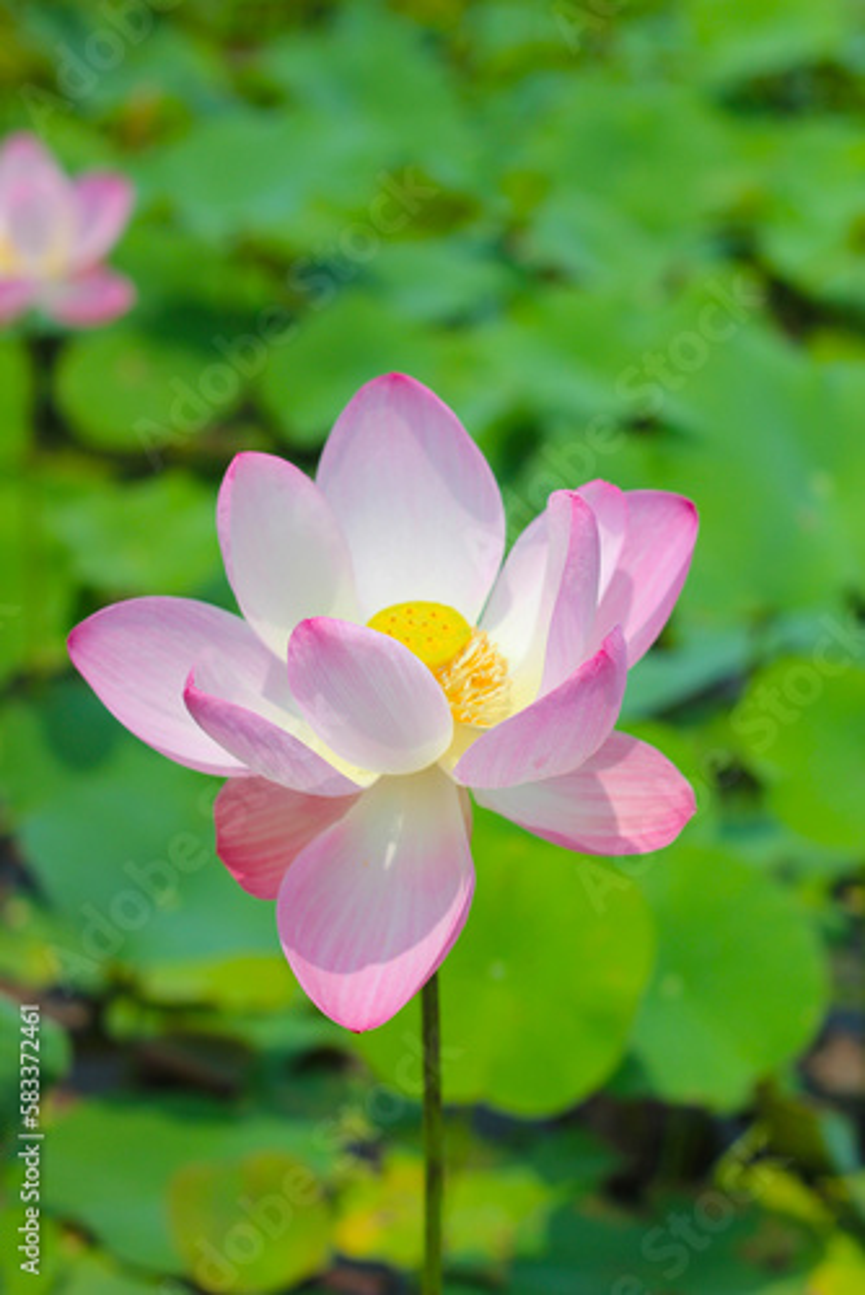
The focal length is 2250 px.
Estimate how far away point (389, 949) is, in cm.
65.8
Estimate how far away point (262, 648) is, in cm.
73.9
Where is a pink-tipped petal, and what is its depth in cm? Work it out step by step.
Pixel: (379, 900)
Endpoints: (327, 1013), (438, 770)
Apparent size = √((438 − 327)² + (1013 − 770)²) = 267 px
Physical size ≈ 8.0 cm
Depth = focal length × physical size / apparent size = 2250 × 8.0 / 267 = 67.4 cm
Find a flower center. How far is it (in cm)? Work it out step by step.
Pixel: (451, 659)
Endpoints: (397, 604), (508, 713)
Apparent size = √((508 − 397)² + (713 − 604)²) = 156 px
Physical size ≈ 5.1 cm
Depth = focal length × physical size / apparent size = 2250 × 5.1 / 156 = 73.6 cm
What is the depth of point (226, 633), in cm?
72.7
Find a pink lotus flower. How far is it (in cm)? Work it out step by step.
Pixel: (402, 687)
Endpoints: (242, 884), (589, 485)
Apparent size = √((589 − 242)² + (884 − 485)²) = 529 px
Physical size ≈ 16.4 cm
Depth = focal length × physical size / apparent size = 2250 × 16.4 / 529 = 69.8 cm
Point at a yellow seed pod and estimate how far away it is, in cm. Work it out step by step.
Pixel: (426, 630)
Endpoints: (374, 617), (467, 641)
Apparent size = √((467 − 374)² + (641 − 617)²) = 96 px
Physical size ≈ 3.1 cm
Depth = focal length × physical size / apparent size = 2250 × 3.1 / 96 = 72.7 cm
